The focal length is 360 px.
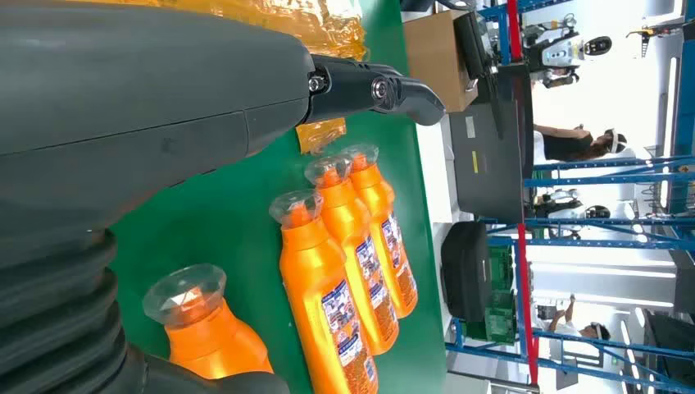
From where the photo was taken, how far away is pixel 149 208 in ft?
0.924
